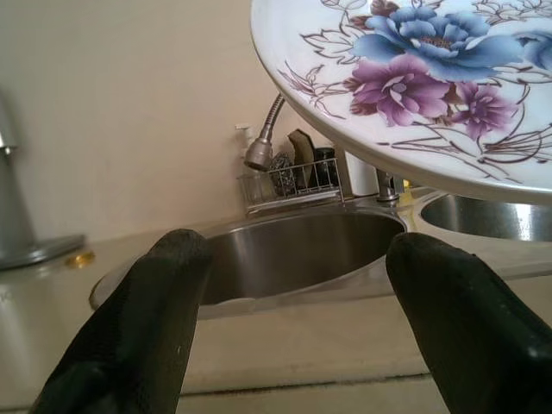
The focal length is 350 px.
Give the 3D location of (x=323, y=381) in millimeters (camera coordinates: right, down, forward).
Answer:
(23, 92, 183)

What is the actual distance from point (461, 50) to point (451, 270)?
124 millimetres

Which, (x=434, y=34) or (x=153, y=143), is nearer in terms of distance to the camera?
(x=434, y=34)

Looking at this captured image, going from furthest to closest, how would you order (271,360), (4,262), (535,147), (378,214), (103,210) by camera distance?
(103,210)
(4,262)
(378,214)
(271,360)
(535,147)

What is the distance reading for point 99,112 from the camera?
2.705ft

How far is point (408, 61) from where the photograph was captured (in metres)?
0.154

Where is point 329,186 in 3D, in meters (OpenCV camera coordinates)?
(0.099, -0.038, 0.691)

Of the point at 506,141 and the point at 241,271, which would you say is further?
the point at 241,271

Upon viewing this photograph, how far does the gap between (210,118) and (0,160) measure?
1.647 ft

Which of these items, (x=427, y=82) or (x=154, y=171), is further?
(x=154, y=171)

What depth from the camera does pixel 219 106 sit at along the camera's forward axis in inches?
30.81

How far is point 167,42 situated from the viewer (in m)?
0.803

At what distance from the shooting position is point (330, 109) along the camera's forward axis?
138mm

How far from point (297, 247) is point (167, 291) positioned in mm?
606

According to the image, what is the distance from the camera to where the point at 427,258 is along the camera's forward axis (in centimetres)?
8.4

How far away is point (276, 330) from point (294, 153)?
1.810 feet

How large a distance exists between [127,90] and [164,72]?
99mm

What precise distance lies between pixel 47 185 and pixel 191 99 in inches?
16.22

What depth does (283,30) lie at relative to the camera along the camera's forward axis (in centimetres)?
16.9

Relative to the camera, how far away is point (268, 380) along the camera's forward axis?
0.625ft

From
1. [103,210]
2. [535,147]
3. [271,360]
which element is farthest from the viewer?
[103,210]

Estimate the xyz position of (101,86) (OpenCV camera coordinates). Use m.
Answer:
(-0.417, -0.281, 0.823)

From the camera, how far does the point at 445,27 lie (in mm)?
167
